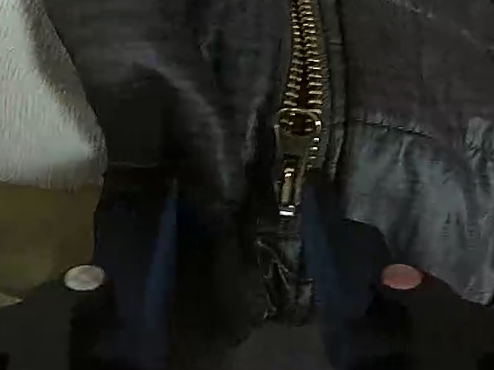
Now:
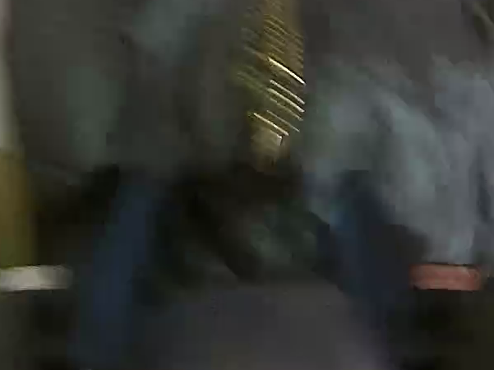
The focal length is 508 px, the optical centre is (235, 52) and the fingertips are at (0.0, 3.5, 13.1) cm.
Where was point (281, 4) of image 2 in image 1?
[315, 42]
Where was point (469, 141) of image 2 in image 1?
[488, 192]
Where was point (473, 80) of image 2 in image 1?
out of view
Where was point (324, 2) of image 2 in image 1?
[357, 43]
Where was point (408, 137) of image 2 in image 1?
[432, 186]
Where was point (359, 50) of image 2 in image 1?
[389, 95]
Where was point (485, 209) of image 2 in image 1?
out of view
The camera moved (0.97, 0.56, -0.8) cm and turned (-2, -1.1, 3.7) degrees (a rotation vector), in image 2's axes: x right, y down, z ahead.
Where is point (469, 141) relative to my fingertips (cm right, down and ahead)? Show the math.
Same point in image 1: (488, 192)
Lens distortion: too large to triangulate
Depth by eye ~ 15.5 cm
Right of the camera ~ 7.8 cm
Down from the camera ~ 3.0 cm
From the fingertips = (right, down, depth) - fingertips = (7.8, 3.0, 15.5) - (0.0, 3.5, 13.1) = (7.8, -0.5, 2.4) cm
Is that point where the fingertips would close? no
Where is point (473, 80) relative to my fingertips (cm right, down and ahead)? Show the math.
Same point in image 1: out of view, so can't triangulate
Depth by eye ~ 15.8 cm
Right of the camera ~ 8.0 cm
Down from the camera ~ 1.0 cm
From the fingertips = (right, down, depth) - fingertips = (8.0, 1.0, 15.8) - (0.0, 3.5, 13.1) = (8.0, -2.5, 2.7) cm
Is that point where the fingertips would close? no
